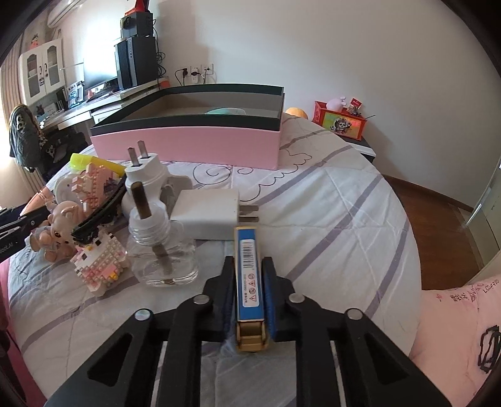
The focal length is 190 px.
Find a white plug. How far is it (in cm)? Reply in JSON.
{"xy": [209, 213], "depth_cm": 13.6}
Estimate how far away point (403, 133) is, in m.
1.094
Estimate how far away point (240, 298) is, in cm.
8.8
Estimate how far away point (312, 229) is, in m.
0.149
